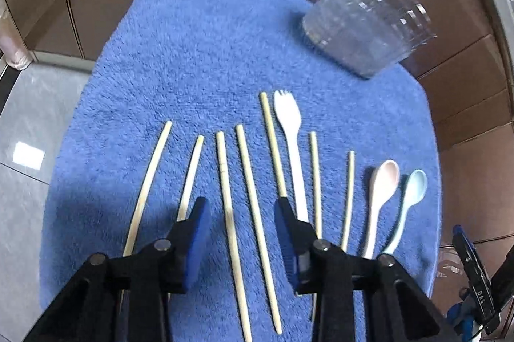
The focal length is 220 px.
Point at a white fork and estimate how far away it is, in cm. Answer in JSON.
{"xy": [290, 135], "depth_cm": 20.8}
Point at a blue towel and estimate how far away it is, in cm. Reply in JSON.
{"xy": [209, 52], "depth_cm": 20.6}
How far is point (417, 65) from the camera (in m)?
0.373
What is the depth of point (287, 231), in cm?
9.1
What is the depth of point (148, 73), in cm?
17.8
